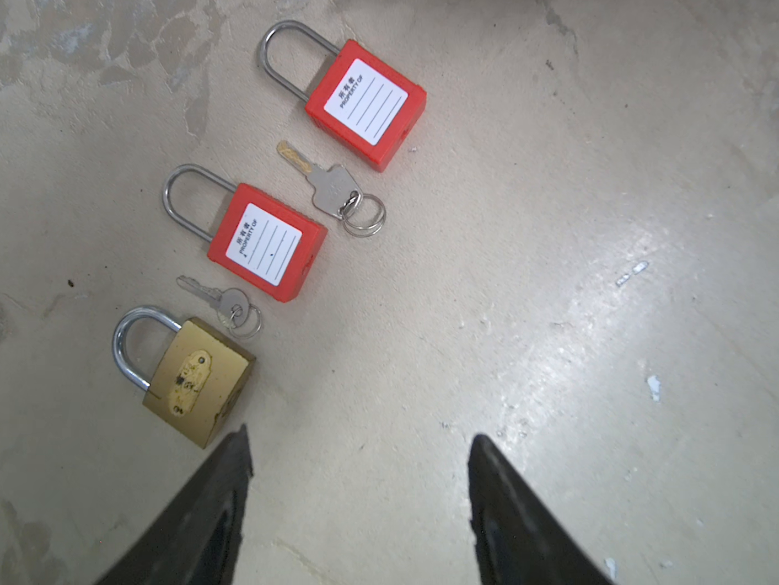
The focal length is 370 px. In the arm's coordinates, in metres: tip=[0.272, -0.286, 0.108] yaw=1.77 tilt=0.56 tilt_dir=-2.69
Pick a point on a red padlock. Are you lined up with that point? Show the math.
Red padlock: at (366, 105)
Where the gripper would land: (384, 368)
Error right in the image ~ -0.005 m
Error up in the image ~ 0.117 m
Image right, in the arm's axes = (cos(yaw), sin(yaw)) = (cos(1.77), sin(1.77)) = (-0.198, 0.980)
Image up, in the arm's axes = (-sin(yaw), cos(yaw)) = (-0.980, -0.198)
Move = error right * image right + error up * image up = -0.005 * (-0.198, 0.980) + 0.117 * (-0.980, -0.198) = (-0.114, -0.028) m
New position = tip + move = (0.272, -0.286) + (-0.114, -0.028) = (0.158, -0.314) m
Distance to move = sqrt((-0.114)**2 + (-0.028)**2) = 0.117 m
Lined up (within 0.02 m)? 0.117 >= 0.02, so no
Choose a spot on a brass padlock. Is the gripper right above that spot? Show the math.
Brass padlock: at (205, 367)
Where the gripper would land: (384, 368)
Error right in the image ~ -0.086 m
Error up in the image ~ 0.001 m
Image right, in the arm's axes = (cos(yaw), sin(yaw)) = (cos(1.77), sin(1.77)) = (-0.198, 0.980)
Image up, in the arm's axes = (-sin(yaw), cos(yaw)) = (-0.980, -0.198)
Move = error right * image right + error up * image up = -0.086 * (-0.198, 0.980) + 0.001 * (-0.980, -0.198) = (0.016, -0.084) m
New position = tip + move = (0.272, -0.286) + (0.016, -0.084) = (0.288, -0.370) m
Distance to move = sqrt(0.016**2 + (-0.084)**2) = 0.086 m
Lined up (within 0.02 m)? 0.086 >= 0.02, so no
